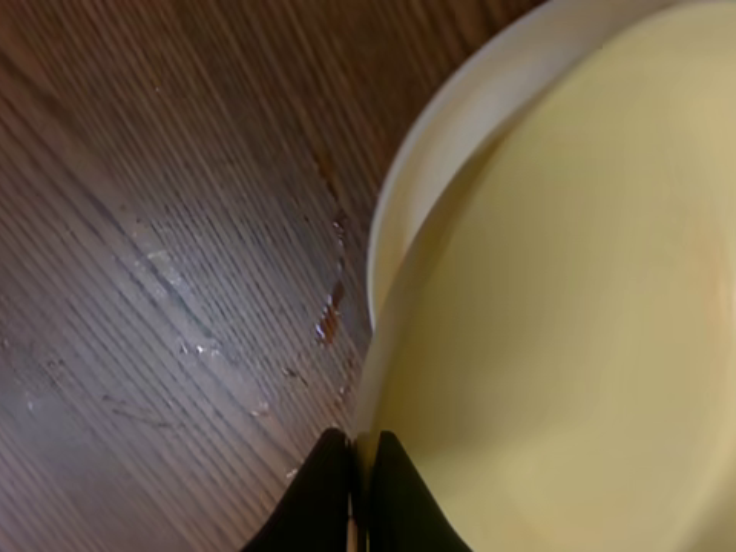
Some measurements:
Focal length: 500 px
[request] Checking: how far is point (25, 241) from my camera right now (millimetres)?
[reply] 193 mm
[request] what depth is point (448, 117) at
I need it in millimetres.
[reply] 167 mm
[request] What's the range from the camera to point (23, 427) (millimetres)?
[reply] 226 mm
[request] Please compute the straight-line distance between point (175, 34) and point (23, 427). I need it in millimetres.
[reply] 189 mm
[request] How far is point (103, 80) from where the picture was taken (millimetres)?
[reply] 172 mm
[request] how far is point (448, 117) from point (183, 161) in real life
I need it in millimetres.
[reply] 96 mm
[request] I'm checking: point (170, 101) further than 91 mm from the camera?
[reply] yes
